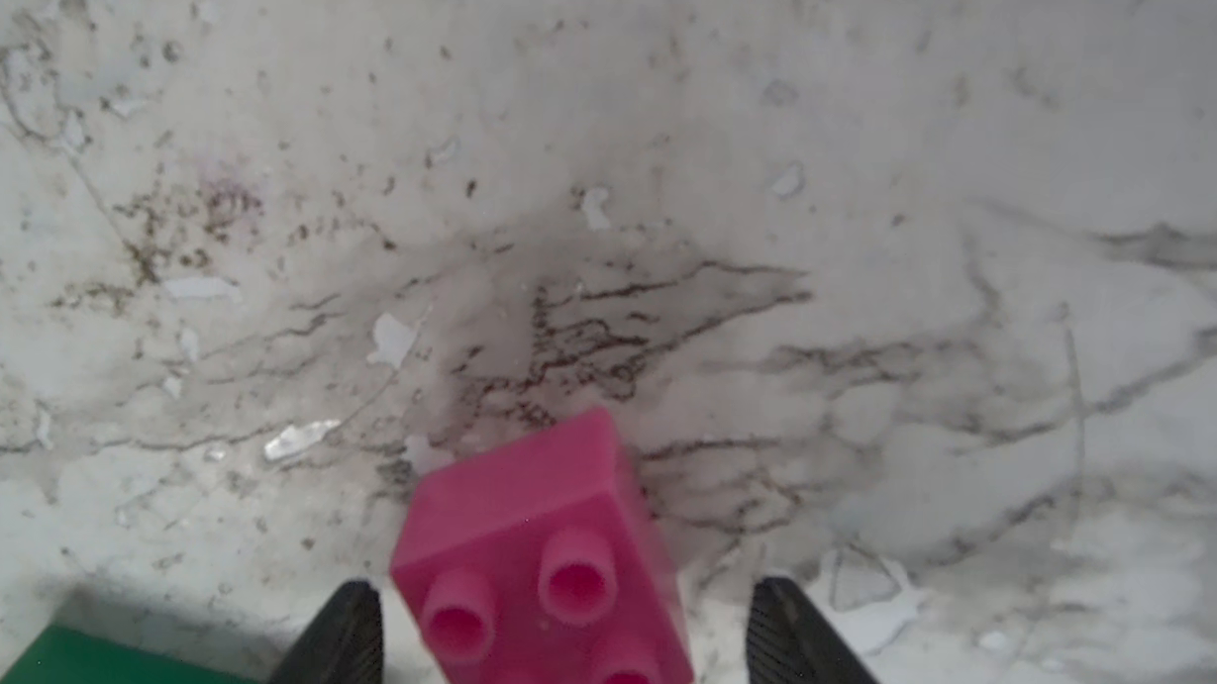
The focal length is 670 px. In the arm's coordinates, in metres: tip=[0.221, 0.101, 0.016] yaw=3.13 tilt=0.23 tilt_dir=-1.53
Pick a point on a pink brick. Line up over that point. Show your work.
Pink brick: at (533, 568)
Going straight down, the gripper lands at: (550, 625)
Offset right in the image: about -0.002 m
Offset up in the image: about 0.016 m
Image right, in the arm's axes = (cos(yaw), sin(yaw)) = (cos(3.13), sin(3.13)) = (-1.000, 0.012)
Image up, in the arm's axes = (-sin(yaw), cos(yaw)) = (-0.012, -1.000)
Move = offset right * image right + offset up * image up = -0.002 * (-1.000, 0.012) + 0.016 * (-0.012, -1.000) = (0.002, -0.016) m
New position = tip + move = (0.221, 0.101) + (0.002, -0.016) = (0.223, 0.085) m
Length of the move = sqrt(0.002^2 + (-0.016)^2) = 0.016 m
Lined up already (within 0.02 m)? 0.016 < 0.02, so yes
